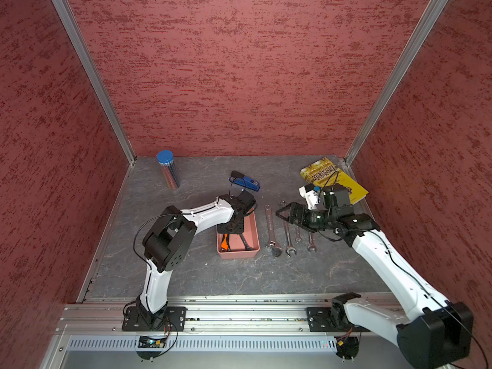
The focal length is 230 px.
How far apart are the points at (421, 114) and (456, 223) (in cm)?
38.4
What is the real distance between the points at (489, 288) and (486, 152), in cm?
35.5
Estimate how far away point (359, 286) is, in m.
0.825
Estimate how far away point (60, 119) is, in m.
0.749
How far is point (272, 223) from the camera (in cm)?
98.2
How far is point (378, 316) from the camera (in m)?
0.537
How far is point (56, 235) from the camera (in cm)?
73.3
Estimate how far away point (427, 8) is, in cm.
74.3
